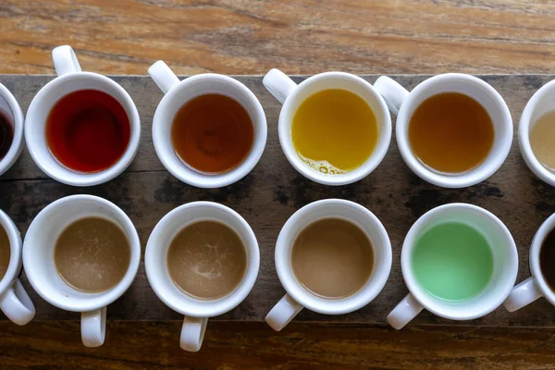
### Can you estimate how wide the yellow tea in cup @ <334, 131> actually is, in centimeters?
5.3 cm

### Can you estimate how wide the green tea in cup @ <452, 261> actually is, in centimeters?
5.1 cm

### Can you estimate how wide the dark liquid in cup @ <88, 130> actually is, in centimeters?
5.2 cm

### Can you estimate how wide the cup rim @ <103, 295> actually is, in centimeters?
6.8 cm

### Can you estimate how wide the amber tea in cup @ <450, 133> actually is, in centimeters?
5.3 cm

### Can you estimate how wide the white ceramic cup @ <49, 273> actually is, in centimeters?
6.8 cm

